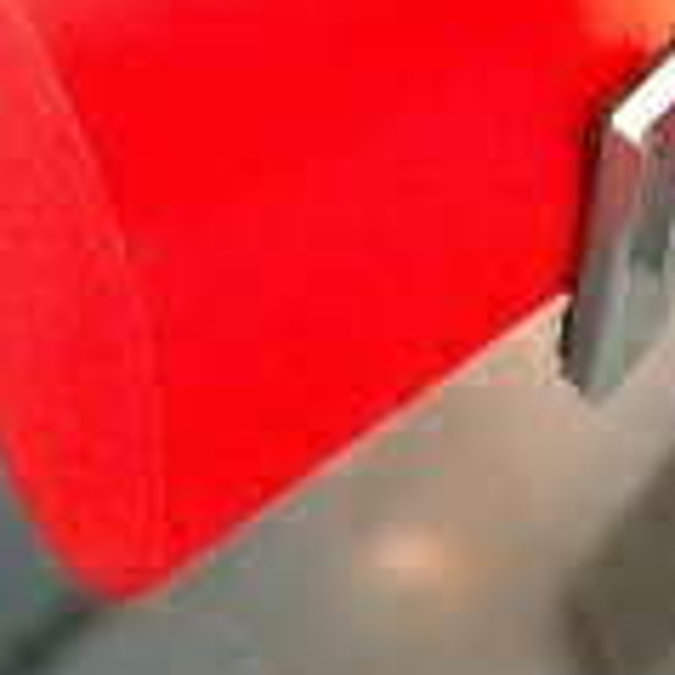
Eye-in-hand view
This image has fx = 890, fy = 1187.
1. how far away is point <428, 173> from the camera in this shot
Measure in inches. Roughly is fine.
4
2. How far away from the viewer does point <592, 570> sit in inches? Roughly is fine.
10
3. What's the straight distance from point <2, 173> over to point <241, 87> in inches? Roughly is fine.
1
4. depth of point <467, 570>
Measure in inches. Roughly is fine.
12
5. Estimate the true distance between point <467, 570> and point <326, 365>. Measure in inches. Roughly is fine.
9
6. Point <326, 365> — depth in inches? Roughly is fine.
4
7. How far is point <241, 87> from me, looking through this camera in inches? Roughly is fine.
4
